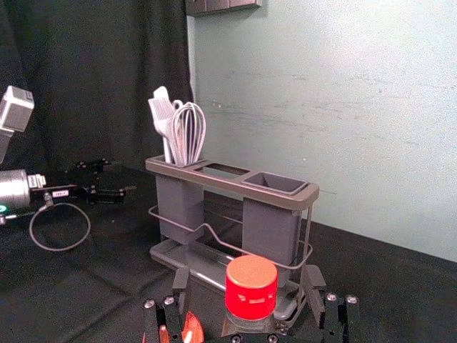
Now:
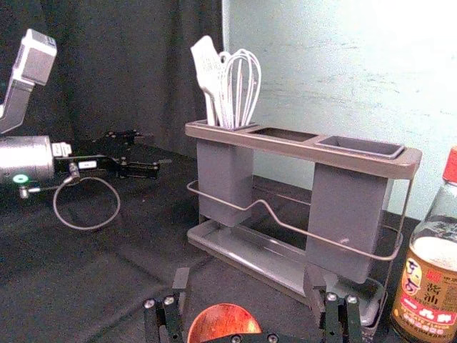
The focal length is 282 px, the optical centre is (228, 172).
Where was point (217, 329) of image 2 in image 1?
hidden
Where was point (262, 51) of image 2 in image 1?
[225, 77]
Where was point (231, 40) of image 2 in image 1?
[197, 67]
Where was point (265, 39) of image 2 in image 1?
[227, 67]
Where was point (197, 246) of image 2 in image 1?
[158, 261]
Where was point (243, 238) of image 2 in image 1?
[198, 253]
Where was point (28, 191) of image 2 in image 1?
[5, 218]
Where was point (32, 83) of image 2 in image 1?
[12, 131]
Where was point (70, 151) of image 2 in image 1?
[44, 182]
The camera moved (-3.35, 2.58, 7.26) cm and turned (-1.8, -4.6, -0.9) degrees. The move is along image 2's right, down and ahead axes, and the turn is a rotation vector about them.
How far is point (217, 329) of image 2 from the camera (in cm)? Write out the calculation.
In image 1: hidden, so can't triangulate
Depth by eye ~ 24.0 cm
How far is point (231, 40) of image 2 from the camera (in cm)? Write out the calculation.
In image 1: (197, 67)
Lens distortion: small
With the camera's turn undone = (197, 67) rotated by (1.8, 4.6, 0.9) degrees = (221, 57)
Parallax in y = 57 - 40 = 17 px
Pixels from centre = 57 - 172 = -115 px
Depth = (focal length * move down - pixels from centre * move ahead) / parallax = (282 * 2.58 - (-115) * 7.26) / 17 = (727.56 - (-834.9)) / 17 = 1562.46 / 17 = 91.9 cm
